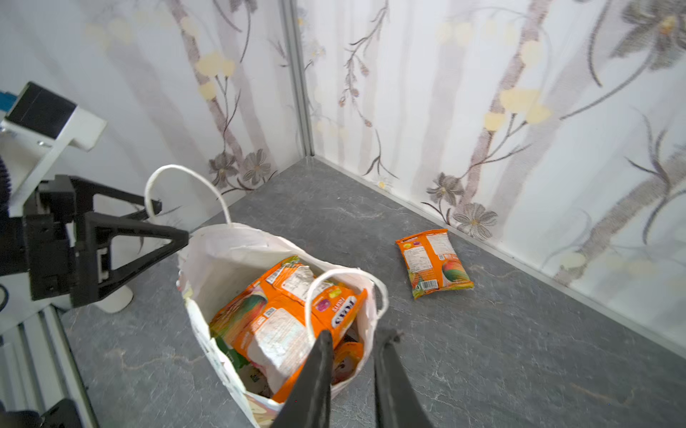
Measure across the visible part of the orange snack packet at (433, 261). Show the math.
Real size: about 13.9 cm
Edges: (424, 231), (443, 290)
Apparent size = sqrt((443 - 424)^2 + (290 - 231)^2) = 62 px
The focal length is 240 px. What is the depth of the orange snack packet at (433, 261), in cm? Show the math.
Distance = focal length * real size / apparent size = 240 * 13.9 / 62 = 53.8 cm
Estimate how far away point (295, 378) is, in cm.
22.3
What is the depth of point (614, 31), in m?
0.340
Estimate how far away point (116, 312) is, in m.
0.501
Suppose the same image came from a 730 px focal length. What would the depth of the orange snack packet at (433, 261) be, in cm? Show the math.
Distance = focal length * real size / apparent size = 730 * 13.9 / 62 = 163.7 cm
